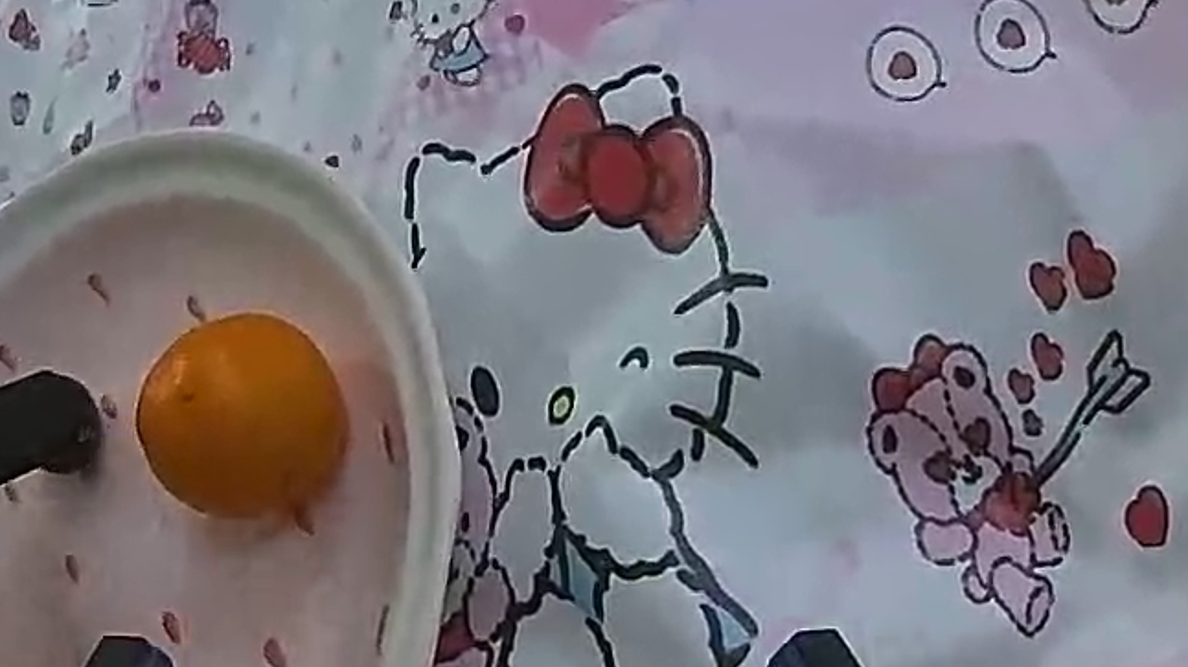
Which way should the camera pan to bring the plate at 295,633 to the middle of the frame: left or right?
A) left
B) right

A

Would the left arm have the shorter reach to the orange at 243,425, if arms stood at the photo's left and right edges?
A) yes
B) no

A

